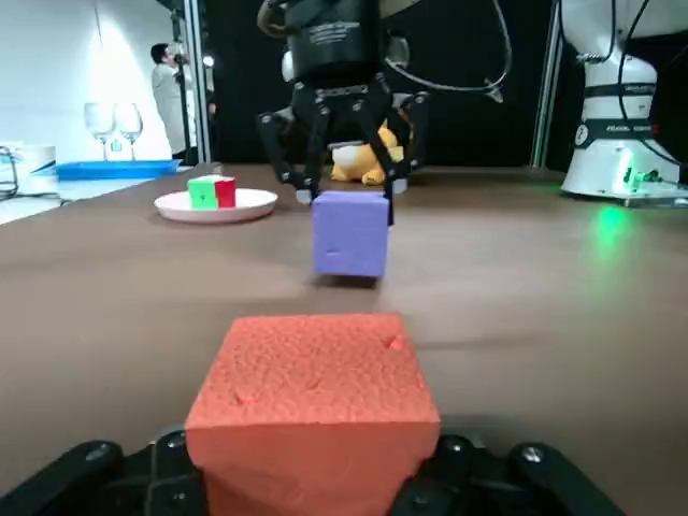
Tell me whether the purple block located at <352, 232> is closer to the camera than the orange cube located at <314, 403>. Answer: nope
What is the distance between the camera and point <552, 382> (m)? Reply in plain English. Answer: Looking through the camera, point <552, 382> is about 0.228 m away.
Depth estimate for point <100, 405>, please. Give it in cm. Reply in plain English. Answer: The estimated depth of point <100, 405> from the camera is 20.5 cm.
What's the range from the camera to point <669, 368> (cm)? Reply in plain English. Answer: The distance between the lens and point <669, 368> is 24.1 cm.
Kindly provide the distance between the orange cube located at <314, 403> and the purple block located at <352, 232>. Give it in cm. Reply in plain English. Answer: distance from the orange cube located at <314, 403> to the purple block located at <352, 232> is roughly 25.2 cm
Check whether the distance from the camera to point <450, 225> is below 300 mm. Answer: nope
